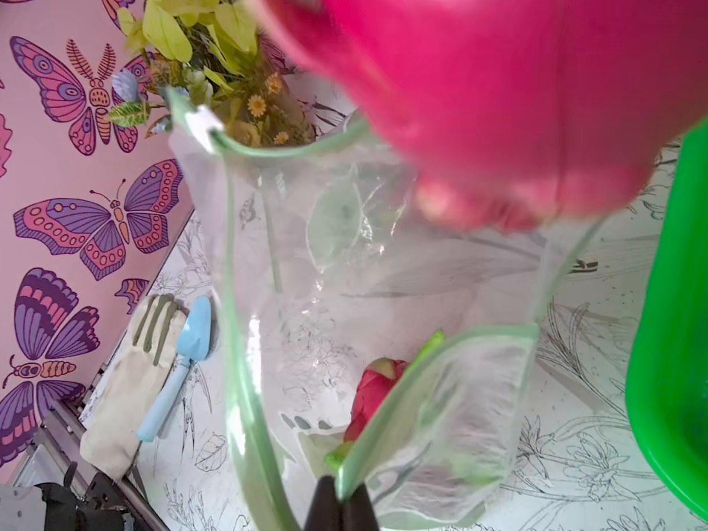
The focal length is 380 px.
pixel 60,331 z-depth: 65.4 centimeters.
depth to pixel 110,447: 54.6 centimeters.
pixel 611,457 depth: 30.7 centimeters.
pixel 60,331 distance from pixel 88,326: 4.3 centimeters.
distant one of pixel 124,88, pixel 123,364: Pixel 123,364.
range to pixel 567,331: 36.0 centimeters.
